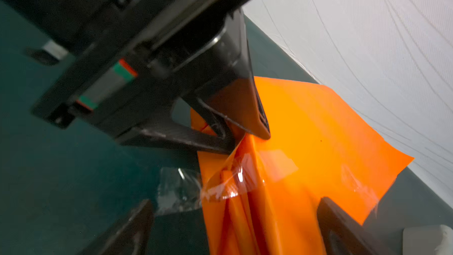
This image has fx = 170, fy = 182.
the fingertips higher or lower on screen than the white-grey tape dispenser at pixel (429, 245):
higher
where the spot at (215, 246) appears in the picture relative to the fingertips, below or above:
below
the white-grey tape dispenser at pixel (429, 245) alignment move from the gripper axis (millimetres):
right 258, then down 154
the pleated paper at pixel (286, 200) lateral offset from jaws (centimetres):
right 3.3
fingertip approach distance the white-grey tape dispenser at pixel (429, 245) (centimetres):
6.4
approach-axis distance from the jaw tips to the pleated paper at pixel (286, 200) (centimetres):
0.5
